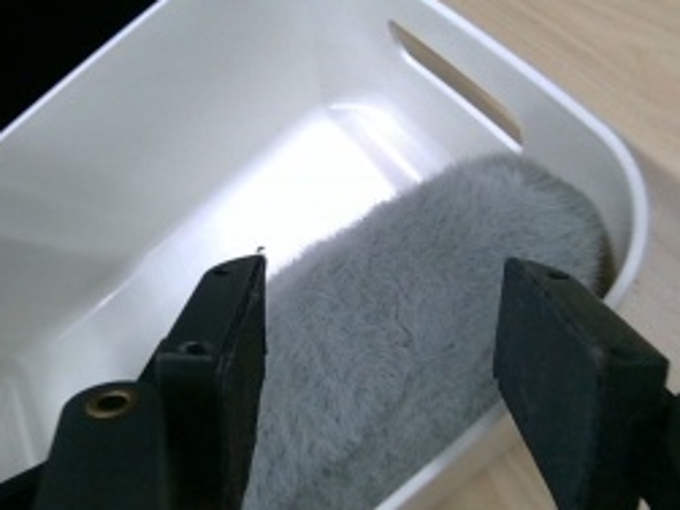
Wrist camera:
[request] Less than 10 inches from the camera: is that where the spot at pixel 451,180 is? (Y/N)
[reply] Y
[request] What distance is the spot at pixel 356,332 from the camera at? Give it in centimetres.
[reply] 17.4 centimetres
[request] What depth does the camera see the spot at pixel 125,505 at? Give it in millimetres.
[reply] 53 millimetres
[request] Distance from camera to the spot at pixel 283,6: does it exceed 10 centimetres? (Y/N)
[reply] Y
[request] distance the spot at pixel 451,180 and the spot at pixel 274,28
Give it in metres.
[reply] 0.117 metres
